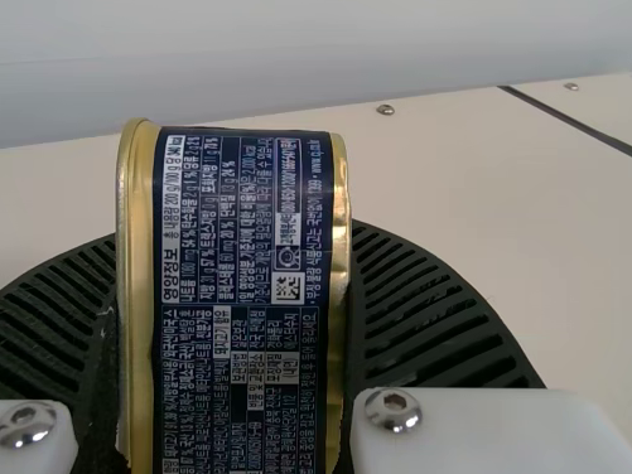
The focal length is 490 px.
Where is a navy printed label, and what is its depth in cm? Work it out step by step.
Pixel: (242, 197)
Edge pixels: (155, 320), (326, 320)
Apparent span = 326 - 155 = 171 px
True span: about 3.5 cm
Depth = focal length * true span / apparent span = 490 * 3.5 / 171 = 10.0 cm
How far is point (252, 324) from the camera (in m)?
0.102
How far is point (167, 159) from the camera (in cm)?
10.0
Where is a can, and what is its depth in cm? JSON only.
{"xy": [146, 143], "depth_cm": 10.1}
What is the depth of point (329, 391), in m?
0.104
